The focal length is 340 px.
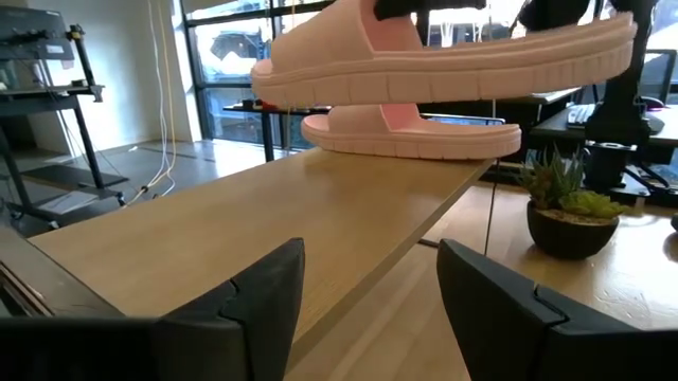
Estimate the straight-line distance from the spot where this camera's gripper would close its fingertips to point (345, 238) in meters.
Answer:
0.102

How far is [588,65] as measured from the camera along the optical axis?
0.230 metres

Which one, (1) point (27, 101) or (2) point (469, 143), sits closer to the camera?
(2) point (469, 143)

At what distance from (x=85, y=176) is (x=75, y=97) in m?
1.086

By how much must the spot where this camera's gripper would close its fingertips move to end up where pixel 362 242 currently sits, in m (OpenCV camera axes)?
(0.002, 0.010, 0.096)

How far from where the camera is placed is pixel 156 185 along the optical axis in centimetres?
354.9

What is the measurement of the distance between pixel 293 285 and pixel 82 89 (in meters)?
3.485

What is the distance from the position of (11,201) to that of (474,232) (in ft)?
13.068

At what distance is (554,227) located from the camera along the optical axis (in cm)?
43.5

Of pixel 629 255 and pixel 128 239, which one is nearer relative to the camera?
pixel 128 239

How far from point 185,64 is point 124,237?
5.394 m

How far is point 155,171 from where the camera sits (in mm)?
4002

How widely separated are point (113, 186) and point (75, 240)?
4.028m

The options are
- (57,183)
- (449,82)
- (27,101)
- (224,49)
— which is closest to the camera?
(449,82)

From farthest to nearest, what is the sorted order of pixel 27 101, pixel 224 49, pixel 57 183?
pixel 224 49, pixel 57 183, pixel 27 101

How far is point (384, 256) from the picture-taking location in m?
0.190

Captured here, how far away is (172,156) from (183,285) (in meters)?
5.003

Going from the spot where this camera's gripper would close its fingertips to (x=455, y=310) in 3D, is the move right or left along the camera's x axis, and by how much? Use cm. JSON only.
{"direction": "right", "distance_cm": 2.0}

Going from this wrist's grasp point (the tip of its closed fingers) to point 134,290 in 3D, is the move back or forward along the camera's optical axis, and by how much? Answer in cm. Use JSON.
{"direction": "forward", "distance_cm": 5.0}

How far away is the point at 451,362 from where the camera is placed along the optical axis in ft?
0.968

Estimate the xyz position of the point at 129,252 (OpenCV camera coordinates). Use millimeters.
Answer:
(-122, 34, 195)

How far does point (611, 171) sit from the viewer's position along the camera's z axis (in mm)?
635

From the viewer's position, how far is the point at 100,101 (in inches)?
109.66

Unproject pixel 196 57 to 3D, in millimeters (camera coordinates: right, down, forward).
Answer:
(-2063, -1931, 4818)

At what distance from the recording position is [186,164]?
4210mm

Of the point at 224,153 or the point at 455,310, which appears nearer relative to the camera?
the point at 455,310

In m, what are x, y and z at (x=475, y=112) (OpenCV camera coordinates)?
(0.407, -0.250, 1.048)
